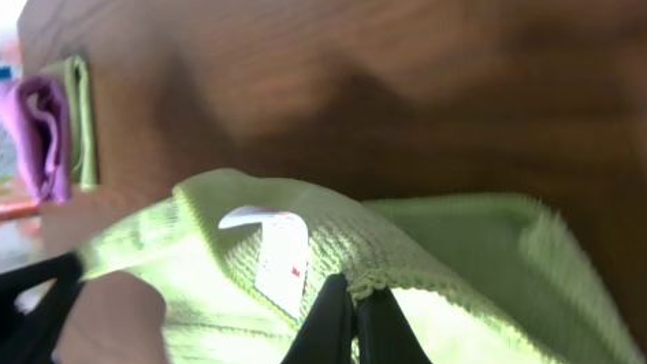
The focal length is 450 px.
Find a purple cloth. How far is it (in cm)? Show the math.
Location: (32, 110)
Opposite edges: (25, 78), (51, 199)
Size in the image = √((51 − 25)² + (199 − 78)²) = 124 px
Real size ≈ 14.2 cm
Distance = focal length × real size / size in the image = 450 × 14.2 / 124 = 51.5 cm
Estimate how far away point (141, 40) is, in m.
0.40
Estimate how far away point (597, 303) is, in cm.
14.0
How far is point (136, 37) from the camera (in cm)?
40.6
